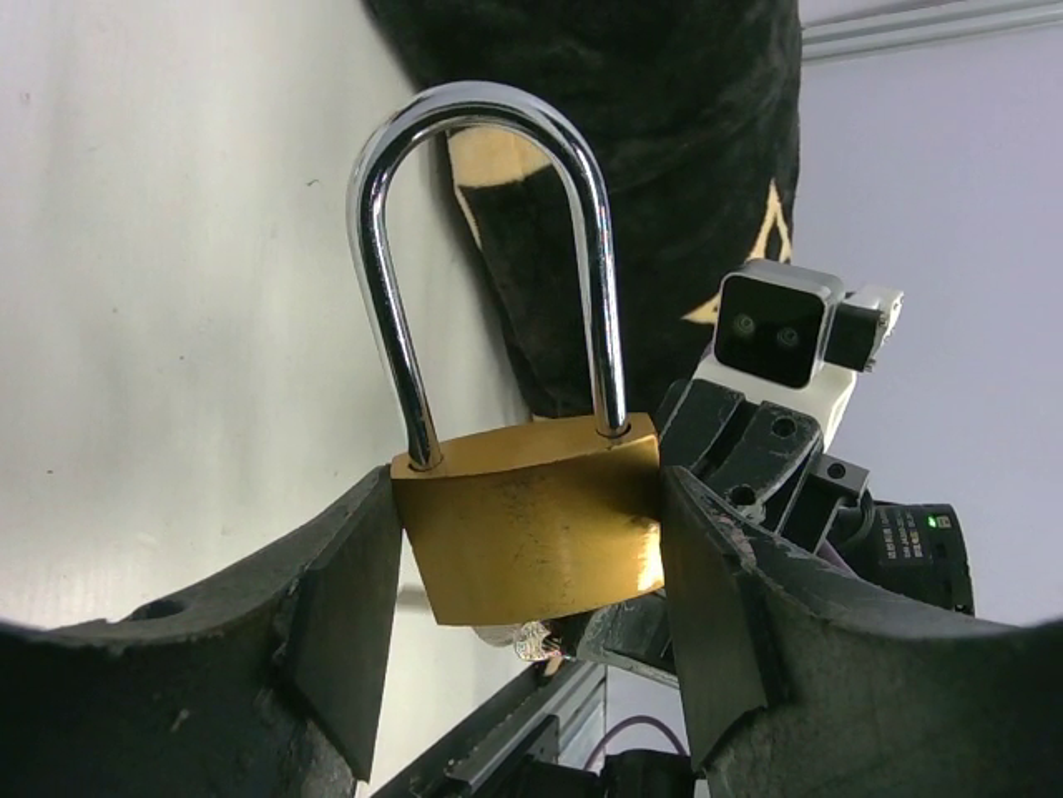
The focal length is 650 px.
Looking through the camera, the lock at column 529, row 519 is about 14 centimeters away.
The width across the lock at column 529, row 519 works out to 4 centimeters.
